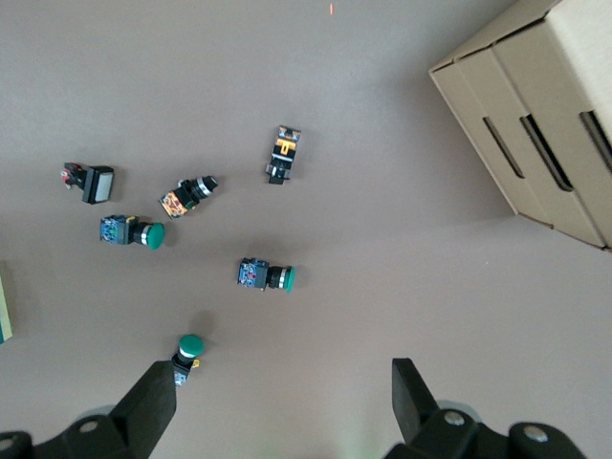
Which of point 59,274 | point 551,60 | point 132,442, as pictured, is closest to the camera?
point 132,442

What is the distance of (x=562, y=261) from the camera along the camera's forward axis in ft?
1.812

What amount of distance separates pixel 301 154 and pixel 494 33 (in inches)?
10.31

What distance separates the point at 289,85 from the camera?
0.484 m

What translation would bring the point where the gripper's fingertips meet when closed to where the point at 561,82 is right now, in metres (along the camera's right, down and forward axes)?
(0.196, -0.168, 0.104)

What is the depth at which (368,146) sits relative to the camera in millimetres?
506

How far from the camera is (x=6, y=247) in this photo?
0.541 m

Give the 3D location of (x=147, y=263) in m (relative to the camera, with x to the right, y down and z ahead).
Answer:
(-0.239, 0.048, 0.550)

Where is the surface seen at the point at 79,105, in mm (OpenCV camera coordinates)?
(-305, -167, 489)

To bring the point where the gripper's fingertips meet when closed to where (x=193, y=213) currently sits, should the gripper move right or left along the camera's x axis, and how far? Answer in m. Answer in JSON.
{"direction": "left", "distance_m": 0.153}

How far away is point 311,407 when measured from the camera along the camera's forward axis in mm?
620

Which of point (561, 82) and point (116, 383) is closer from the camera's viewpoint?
point (561, 82)

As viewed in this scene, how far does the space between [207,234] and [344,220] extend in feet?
0.654

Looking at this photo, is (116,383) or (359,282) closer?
(359,282)

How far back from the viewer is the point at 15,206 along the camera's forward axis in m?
0.525

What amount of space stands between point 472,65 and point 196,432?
0.680 m

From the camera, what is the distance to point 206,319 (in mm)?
575

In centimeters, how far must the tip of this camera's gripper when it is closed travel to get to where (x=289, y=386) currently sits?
48.8

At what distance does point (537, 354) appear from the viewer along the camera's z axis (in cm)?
59.5

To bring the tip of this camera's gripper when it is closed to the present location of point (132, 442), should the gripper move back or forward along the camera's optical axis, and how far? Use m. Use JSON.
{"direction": "back", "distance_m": 0.049}

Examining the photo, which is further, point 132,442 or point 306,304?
point 306,304

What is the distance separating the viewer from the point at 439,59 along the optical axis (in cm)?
47.6

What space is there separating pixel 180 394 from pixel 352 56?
0.582 metres

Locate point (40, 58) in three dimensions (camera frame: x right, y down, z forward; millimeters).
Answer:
(-346, -223, 474)

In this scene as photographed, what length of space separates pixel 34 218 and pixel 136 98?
0.234 m

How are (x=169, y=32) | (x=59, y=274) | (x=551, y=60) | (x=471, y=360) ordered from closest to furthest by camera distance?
1. (x=551, y=60)
2. (x=169, y=32)
3. (x=59, y=274)
4. (x=471, y=360)

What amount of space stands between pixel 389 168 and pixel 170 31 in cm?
33.6
